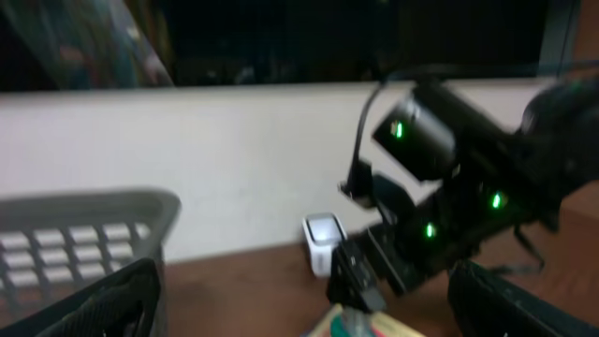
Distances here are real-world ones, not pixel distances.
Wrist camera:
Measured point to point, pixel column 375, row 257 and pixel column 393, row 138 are 10.7 cm apart.
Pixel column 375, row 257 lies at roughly 26.7 cm from the camera.
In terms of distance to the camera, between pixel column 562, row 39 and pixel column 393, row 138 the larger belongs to pixel column 562, row 39.
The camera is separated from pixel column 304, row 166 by 71.7 cm.
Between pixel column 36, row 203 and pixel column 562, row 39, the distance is 126.5 cm.
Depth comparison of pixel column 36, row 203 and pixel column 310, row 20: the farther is pixel column 310, row 20.
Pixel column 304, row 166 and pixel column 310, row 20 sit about 33.5 cm from each other.
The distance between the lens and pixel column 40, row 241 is 34.1 cm.
